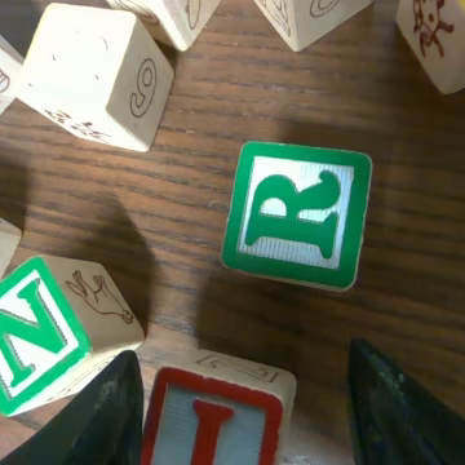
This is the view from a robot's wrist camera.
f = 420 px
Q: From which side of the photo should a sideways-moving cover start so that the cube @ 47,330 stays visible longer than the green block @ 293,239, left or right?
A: Right
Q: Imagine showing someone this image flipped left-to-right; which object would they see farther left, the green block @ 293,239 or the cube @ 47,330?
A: The green block
